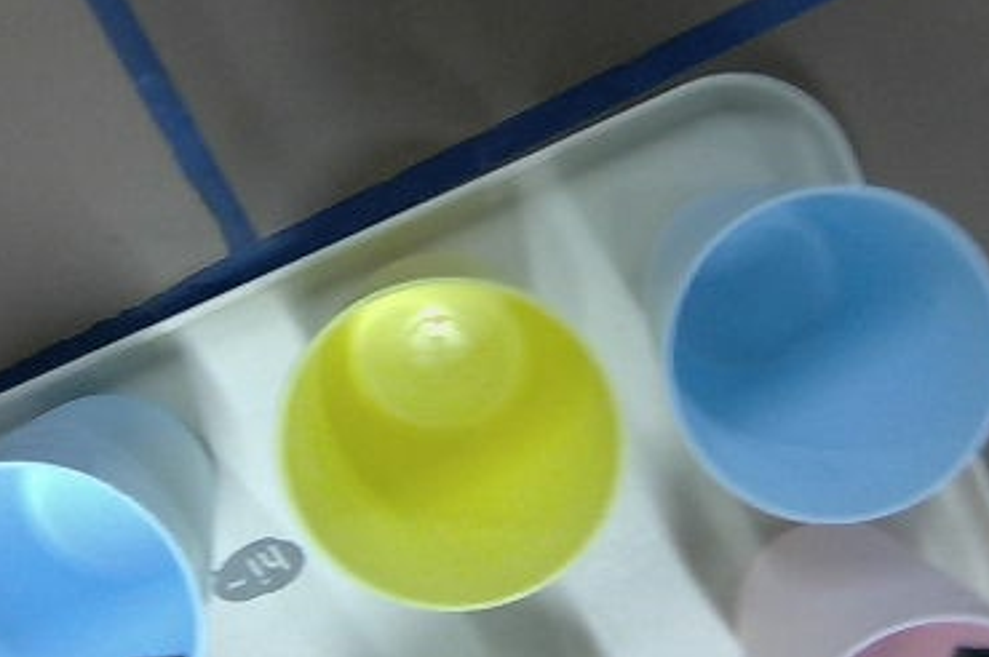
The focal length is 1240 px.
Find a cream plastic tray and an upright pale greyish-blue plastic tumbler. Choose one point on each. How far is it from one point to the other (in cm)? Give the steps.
Cream plastic tray: pixel (781, 137), depth ≈ 34.1 cm
Upright pale greyish-blue plastic tumbler: pixel (840, 351), depth ≈ 31.9 cm
Difference in the image plane ≈ 5.8 cm
Depth difference = 34.1 − 31.9 = 2.2 cm
Distance = √(difference in the image plane² + depth difference²) = √(5.8² + 2.2²) = 6.2 cm
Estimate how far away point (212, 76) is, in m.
0.336
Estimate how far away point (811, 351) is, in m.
0.326
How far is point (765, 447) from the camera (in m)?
0.294
